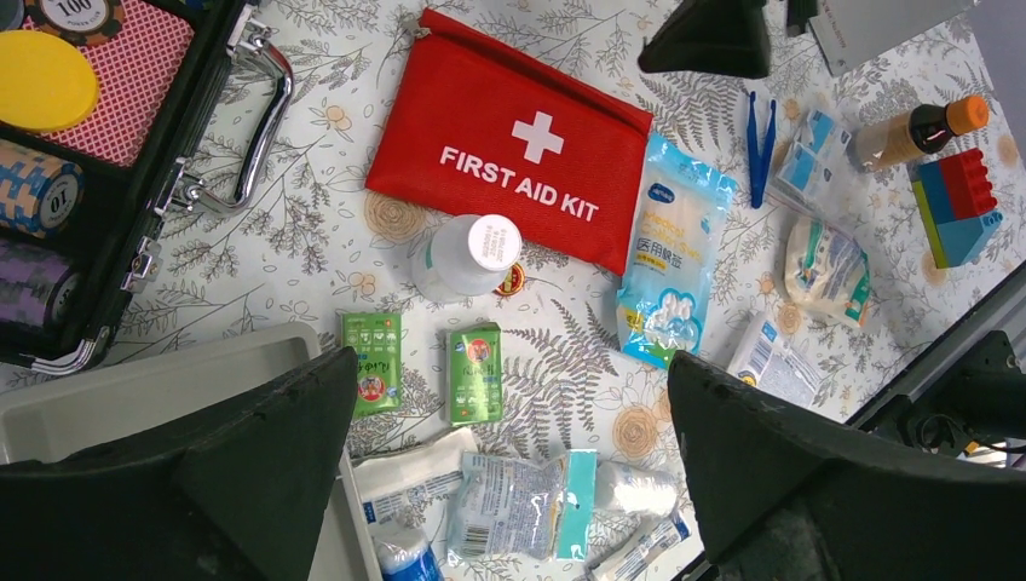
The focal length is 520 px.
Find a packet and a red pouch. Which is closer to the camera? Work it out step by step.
Packet: pixel (685, 196), depth ≈ 42.8 cm
Red pouch: pixel (511, 142), depth ≈ 34.9 cm
Compare the depths: 34.9 < 42.8
Closer: red pouch
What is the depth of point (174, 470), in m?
0.07
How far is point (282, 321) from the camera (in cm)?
31.0
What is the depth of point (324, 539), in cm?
30.5
